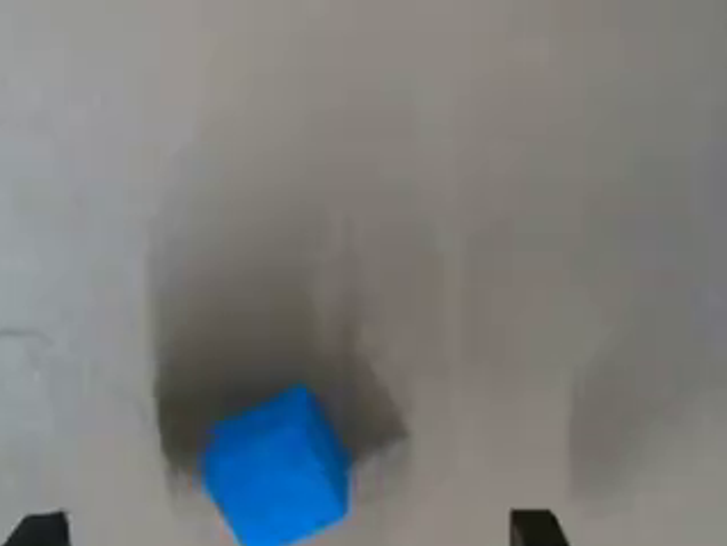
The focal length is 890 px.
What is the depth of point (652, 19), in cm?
15.2
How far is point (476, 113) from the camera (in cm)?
15.6
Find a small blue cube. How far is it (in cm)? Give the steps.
Pixel: (275, 464)
Edge pixels: (214, 503), (337, 442)
Apparent size = √((337 − 214)² + (503 − 442)²) = 137 px
Physical size ≈ 2.4 cm
Depth = focal length × physical size / apparent size = 890 × 2.4 / 137 = 15.6 cm
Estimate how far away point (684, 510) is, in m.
0.17
